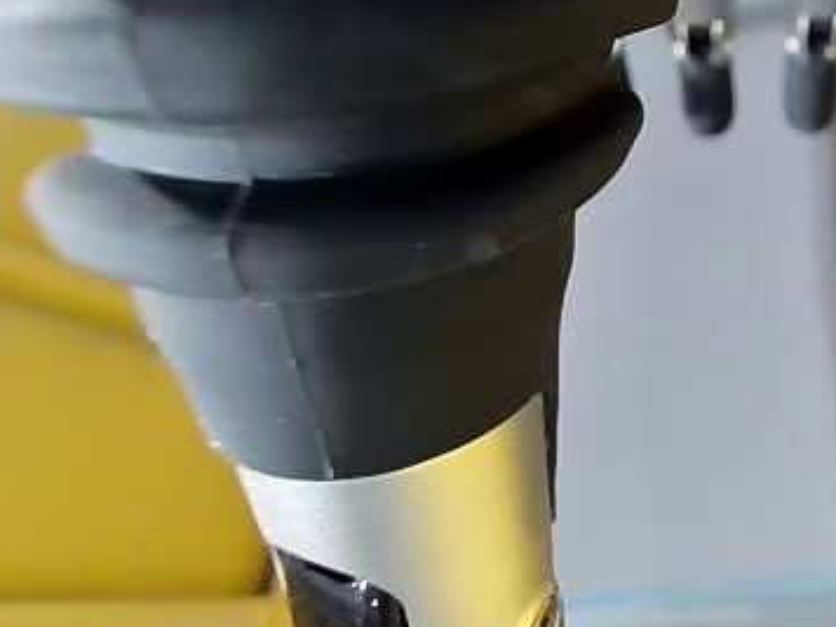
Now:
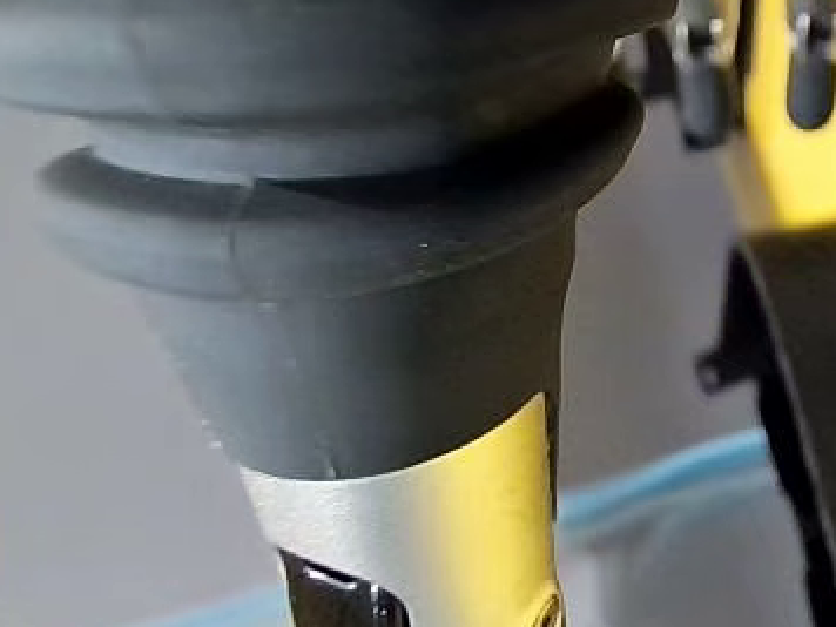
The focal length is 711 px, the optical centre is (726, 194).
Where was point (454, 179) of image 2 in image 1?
on the gripper
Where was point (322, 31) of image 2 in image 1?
on the gripper
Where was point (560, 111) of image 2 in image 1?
on the gripper
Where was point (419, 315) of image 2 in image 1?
on the gripper
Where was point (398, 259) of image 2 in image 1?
on the gripper
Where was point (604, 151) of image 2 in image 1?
on the gripper
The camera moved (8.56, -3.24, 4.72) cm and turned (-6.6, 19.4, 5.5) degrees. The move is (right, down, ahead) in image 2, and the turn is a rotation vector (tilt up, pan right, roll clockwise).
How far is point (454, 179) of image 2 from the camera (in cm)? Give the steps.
In image 1: it moves with the camera, so can't triangulate
Estimated depth ≈ 5.6 cm
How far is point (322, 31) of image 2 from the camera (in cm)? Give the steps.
In image 1: it moves with the camera, so can't triangulate
Estimated depth ≈ 4.7 cm
